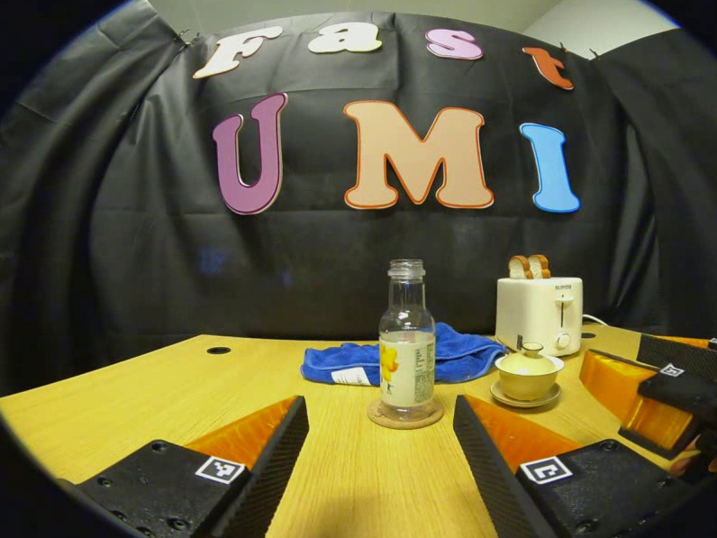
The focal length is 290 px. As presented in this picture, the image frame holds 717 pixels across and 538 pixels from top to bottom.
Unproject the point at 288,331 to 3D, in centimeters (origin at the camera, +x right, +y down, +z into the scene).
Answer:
(-16.8, 16.7, 65.8)

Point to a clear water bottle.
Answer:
(407, 341)

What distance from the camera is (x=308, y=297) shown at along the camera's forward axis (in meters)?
0.647

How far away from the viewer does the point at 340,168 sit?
2.024 feet

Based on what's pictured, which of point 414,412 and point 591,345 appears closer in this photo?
point 414,412

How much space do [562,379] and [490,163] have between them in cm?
55.8

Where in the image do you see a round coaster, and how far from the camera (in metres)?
[404,416], 0.272 metres

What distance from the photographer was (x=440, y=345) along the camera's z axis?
0.456 m

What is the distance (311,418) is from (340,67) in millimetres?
909

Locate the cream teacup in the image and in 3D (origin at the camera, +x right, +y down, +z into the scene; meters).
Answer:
(528, 379), at (0.180, 0.135, 0.248)

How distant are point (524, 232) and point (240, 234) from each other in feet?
2.229

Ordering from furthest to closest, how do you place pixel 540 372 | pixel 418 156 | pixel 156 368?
pixel 418 156 > pixel 156 368 > pixel 540 372

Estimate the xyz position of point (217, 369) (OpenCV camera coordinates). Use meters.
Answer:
(-0.254, 0.197, 0.440)

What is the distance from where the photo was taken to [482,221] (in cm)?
60.9

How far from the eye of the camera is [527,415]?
0.787 ft

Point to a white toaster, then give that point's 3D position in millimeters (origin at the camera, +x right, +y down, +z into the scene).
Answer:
(540,314), at (300, 86, 405)

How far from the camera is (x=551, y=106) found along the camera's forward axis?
0.578 meters

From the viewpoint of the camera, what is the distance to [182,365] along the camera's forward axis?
0.439 meters

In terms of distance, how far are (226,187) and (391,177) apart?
0.393m

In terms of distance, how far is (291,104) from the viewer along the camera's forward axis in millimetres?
628

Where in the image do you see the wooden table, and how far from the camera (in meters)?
(167, 388), 0.330 meters

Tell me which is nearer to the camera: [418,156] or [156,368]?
[156,368]
